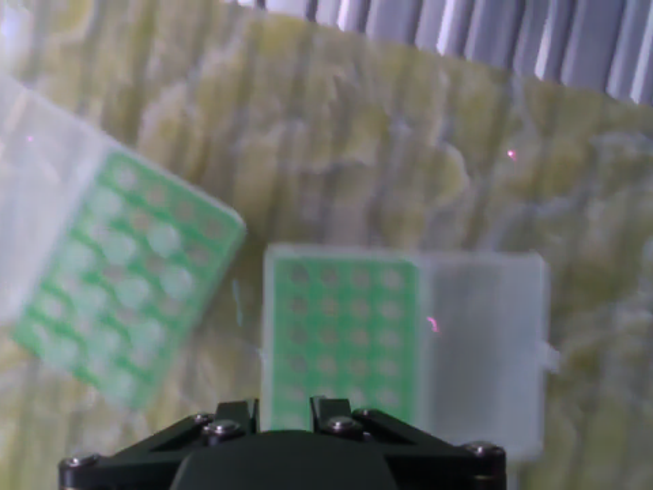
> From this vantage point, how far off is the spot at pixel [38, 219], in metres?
About 0.466 m from the camera.
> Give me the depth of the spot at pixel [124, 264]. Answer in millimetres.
337 mm.
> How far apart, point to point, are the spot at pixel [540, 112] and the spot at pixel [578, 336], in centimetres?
Straight line: 18.3 cm.
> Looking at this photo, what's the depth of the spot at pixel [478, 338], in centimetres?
Around 48.2 cm.
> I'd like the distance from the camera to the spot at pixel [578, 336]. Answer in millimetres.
Estimated at 512 mm.
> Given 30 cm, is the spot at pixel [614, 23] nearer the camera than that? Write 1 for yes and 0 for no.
0
